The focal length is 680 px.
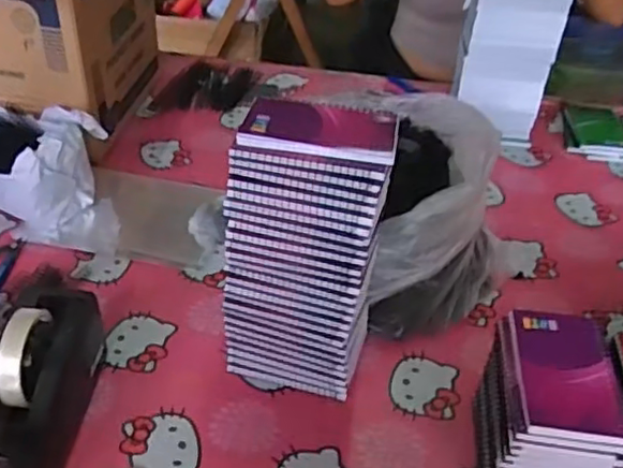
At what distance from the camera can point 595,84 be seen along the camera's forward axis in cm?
226.2

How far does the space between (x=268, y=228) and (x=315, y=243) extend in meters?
0.045

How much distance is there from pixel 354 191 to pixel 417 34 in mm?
955

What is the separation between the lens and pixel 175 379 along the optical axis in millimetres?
733

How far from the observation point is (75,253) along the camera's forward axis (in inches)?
34.75

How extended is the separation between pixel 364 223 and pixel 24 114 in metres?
0.644

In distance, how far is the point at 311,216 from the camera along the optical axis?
60.1 centimetres

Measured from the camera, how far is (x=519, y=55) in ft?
3.555

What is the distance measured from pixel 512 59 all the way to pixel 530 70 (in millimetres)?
34

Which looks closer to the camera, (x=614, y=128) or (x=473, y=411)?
(x=473, y=411)

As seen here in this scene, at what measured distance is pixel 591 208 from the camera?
1.022 m

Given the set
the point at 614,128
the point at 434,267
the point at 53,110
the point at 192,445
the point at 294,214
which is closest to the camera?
the point at 294,214

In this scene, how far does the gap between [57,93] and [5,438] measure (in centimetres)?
57.2

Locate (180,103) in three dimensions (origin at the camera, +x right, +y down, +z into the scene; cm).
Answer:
(-23.1, -23.0, 120.4)

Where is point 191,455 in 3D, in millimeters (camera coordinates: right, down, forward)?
(-116, 214, 659)

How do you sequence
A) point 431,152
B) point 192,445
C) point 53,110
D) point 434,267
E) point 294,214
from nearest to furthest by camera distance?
point 294,214 → point 192,445 → point 434,267 → point 431,152 → point 53,110

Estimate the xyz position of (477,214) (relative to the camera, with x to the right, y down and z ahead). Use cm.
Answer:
(19.2, -2.3, 79.2)

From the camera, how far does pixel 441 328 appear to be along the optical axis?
798 mm

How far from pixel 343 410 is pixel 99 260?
0.378m

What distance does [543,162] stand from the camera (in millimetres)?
1144

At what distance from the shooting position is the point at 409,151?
856mm

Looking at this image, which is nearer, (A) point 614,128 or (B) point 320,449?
(B) point 320,449

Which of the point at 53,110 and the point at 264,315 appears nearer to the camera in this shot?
the point at 264,315
